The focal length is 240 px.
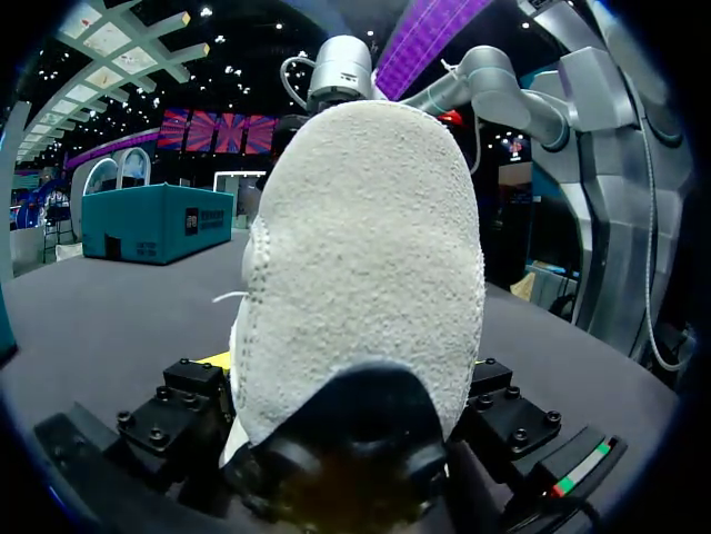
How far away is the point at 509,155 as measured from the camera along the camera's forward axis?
11.031 feet

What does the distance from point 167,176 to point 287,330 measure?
19.641 ft

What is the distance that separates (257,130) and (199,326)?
6348 millimetres

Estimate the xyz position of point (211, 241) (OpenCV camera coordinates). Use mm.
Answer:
(-341, -61, 520)

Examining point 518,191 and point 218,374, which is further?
point 518,191

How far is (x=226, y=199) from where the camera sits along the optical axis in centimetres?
58.3

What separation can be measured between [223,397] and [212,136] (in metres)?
6.263

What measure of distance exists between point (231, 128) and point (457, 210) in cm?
636.8

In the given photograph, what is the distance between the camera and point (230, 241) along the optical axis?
63.1 cm

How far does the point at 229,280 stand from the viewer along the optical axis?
30.1 cm

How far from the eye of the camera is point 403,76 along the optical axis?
4.129m

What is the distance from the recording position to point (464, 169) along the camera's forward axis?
0.064 metres

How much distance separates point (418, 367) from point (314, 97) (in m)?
0.343

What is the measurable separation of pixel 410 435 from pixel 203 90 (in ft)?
22.027

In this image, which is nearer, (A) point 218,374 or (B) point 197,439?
(B) point 197,439

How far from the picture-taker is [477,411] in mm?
53

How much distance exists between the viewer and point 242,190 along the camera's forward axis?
5.485 meters

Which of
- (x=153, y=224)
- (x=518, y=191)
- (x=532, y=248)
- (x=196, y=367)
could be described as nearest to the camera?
(x=196, y=367)

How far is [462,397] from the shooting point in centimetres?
5.1

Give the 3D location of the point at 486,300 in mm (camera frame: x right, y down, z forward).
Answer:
(211, 52, 312)

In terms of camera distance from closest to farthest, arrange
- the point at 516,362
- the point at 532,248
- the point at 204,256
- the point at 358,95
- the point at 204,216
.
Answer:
the point at 516,362 → the point at 358,95 → the point at 204,256 → the point at 204,216 → the point at 532,248

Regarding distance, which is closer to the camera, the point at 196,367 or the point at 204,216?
the point at 196,367

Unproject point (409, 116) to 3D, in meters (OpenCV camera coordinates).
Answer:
(0.019, -0.047, 0.061)
